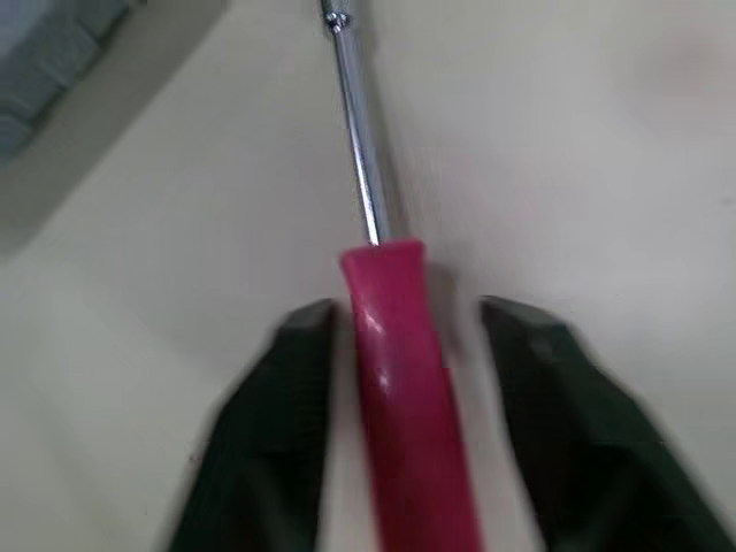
### From where this photo was taken, how far away is the spot at (464, 480)? Reply in plain English.
The spot at (464, 480) appears at a camera distance of 8.2 cm.

### From where this photo was taken, how far away is the spot at (459, 529)? Reply in plain English.
The spot at (459, 529) appears at a camera distance of 7.9 cm.

### From where this photo was taken, how far away is the spot at (449, 116)? Reply in plain English.
The spot at (449, 116) appears at a camera distance of 9.9 cm.

### From where this photo was taken, how far away is the spot at (308, 363)? Reply in plain English.
The spot at (308, 363) appears at a camera distance of 7.5 cm.

### From where this photo was taken, how far away is the spot at (541, 319)? Reply in plain English.
The spot at (541, 319) appears at a camera distance of 8.0 cm.

### From where this photo was taken, how far away is the spot at (435, 268)? Reply in plain English.
The spot at (435, 268) appears at a camera distance of 9.8 cm.

